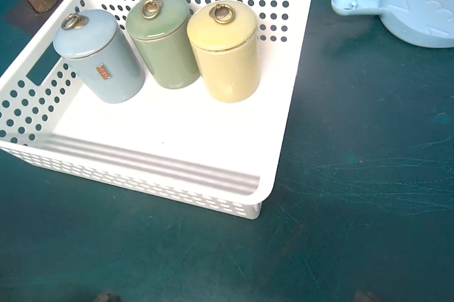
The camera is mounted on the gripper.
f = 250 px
(1) How wide must the gripper open to fit around the yellow canister located at [222, 26]?
Solution: 7.5 cm
(2) Work out how far the yellow canister located at [222, 26] is from the camera's viewpoint.
Solution: 27.7 cm
(3) Let me know the depth of the yellow-green canister located at [157, 20].
Solution: 30.0 cm
(4) The yellow-green canister located at [157, 20] from the yellow canister located at [222, 26], distance?
Solution: 8.4 cm
